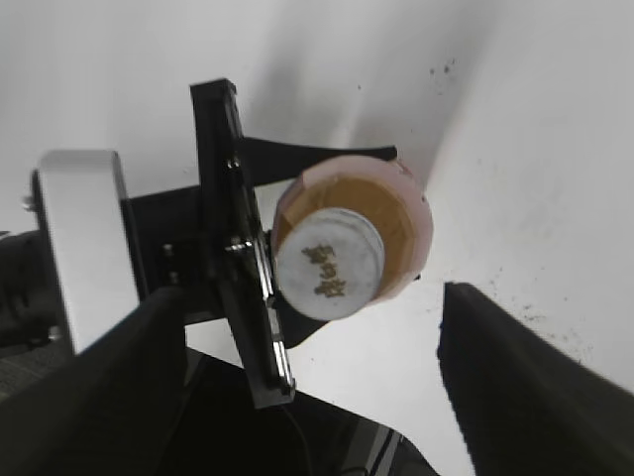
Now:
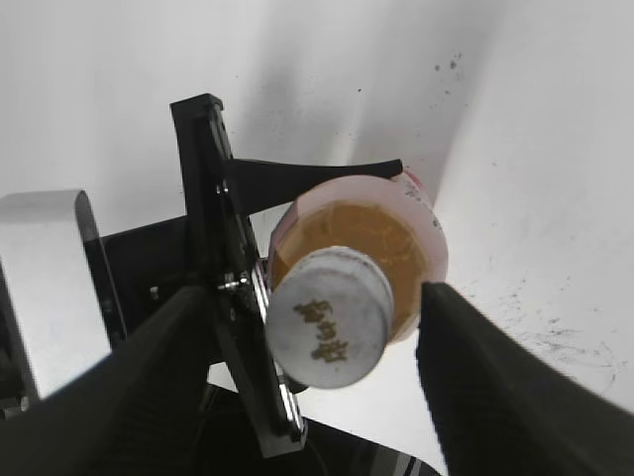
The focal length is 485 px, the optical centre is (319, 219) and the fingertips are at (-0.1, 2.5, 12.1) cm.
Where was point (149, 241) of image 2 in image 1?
[166, 204]
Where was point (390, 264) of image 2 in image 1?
[384, 227]
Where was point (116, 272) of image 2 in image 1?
[136, 229]
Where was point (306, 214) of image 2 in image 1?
[311, 183]
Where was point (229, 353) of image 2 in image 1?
[230, 309]
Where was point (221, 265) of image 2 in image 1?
[228, 230]
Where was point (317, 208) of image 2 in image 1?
[321, 179]
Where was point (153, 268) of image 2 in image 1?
[168, 228]
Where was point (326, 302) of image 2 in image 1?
[330, 247]
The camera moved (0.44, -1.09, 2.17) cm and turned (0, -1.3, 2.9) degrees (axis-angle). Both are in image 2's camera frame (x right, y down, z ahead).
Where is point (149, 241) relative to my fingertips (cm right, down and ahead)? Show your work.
Match in image 1: (166, 204)
Lens distortion: small
With the camera's turn undone = (166, 204) rotated by (0, 1.3, -2.9) degrees = (177, 212)
Disparity in y = 212 - 241 = -29 px
Pixels from centre = 212 - 219 = -7 px
Depth = (focal length * move down - pixels from centre * move ahead) / disparity = (485 * (-1.09) - (-7) * 2.17) / (-29) = (-528.65 - (-15.19)) / (-29) = -513.46 / (-29) = 17.7 cm
Right of the camera = (x - centre x) * depth / focal length = (149 - 319) * 17.7 / 485 = -6.2 cm
Down from the camera = (y - centre y) * depth / focal length = (241 - 219) * 17.7 / 485 = 0.8 cm
Offset = (right, down, depth) - fingertips = (-6.2, 0.8, 17.7) - (-0.1, 2.5, 12.1) = (-6.1, -1.7, 5.6) cm
Would closing now pinch that exact spot? no
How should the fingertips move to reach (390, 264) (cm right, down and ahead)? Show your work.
Match in image 1: (384, 227)
Lens distortion: small
With the camera's turn undone = (384, 227) rotated by (0, 1.3, -2.9) degrees = (396, 223)
Disparity in y = 223 - 264 = -41 px
Pixels from centre = 223 - 219 = 4 px
Depth = (focal length * move down - pixels from centre * move ahead) / disparity = (485 * (-1.09) - 4 * 2.17) / (-41) = (-528.65 - 8.68) / (-41) = -537.33 / (-41) = 13.1 cm
Right of the camera = (x - centre x) * depth / focal length = (390 - 319) * 13.1 / 485 = 1.9 cm
Down from the camera = (y - centre y) * depth / focal length = (264 - 219) * 13.1 / 485 = 1.2 cm
Offset = (right, down, depth) - fingertips = (1.9, 1.2, 13.1) - (-0.1, 2.5, 12.1) = (2.0, -1.3, 1.0) cm
Would closing now pinch that exact spot? maybe
